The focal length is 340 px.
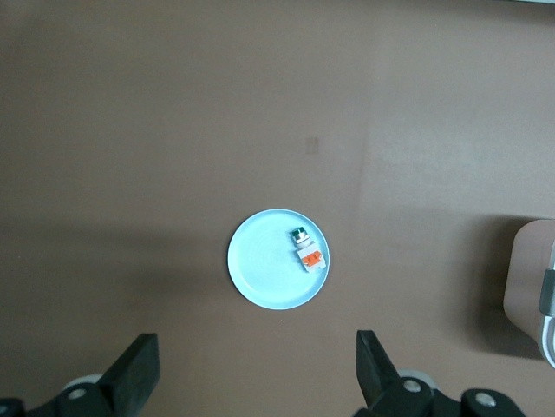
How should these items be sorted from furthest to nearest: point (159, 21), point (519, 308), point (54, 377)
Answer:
point (54, 377) → point (159, 21) → point (519, 308)

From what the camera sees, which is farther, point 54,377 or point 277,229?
point 54,377

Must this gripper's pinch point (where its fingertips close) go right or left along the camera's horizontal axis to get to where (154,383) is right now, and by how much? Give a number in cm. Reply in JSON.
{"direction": "left", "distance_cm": 4.4}

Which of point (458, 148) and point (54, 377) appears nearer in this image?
point (458, 148)

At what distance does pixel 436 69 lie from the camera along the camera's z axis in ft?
1.93

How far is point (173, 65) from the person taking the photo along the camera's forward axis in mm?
608

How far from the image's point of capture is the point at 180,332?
64.1cm

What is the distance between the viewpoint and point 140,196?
2.060ft

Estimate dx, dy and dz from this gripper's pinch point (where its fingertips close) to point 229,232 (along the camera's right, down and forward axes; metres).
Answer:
(-0.085, -0.025, 0.460)

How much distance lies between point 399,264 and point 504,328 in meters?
0.23

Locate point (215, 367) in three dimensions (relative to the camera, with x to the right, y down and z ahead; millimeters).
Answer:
(-125, 299, 643)

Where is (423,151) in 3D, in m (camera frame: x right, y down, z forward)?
(0.256, -0.108, 0.599)

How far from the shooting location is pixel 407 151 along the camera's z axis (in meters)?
0.60

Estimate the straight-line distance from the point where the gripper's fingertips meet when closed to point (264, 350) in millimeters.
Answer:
513

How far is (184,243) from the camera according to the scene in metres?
0.63

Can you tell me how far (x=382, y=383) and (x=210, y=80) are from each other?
1.965ft

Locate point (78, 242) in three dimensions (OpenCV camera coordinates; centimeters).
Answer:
(-38.8, 5.9, 64.0)

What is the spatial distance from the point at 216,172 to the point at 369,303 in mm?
372

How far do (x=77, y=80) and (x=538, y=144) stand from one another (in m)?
0.84

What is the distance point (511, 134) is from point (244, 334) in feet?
1.98

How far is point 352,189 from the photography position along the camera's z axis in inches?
24.00

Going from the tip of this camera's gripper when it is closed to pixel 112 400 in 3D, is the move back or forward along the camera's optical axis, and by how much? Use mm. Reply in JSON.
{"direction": "back", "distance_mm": 53}

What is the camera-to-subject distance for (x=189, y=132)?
0.61m

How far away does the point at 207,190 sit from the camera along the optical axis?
621 mm

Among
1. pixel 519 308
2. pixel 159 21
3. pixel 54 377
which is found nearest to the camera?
pixel 519 308

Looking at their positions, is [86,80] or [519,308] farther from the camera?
[86,80]

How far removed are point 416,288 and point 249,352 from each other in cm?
33.5
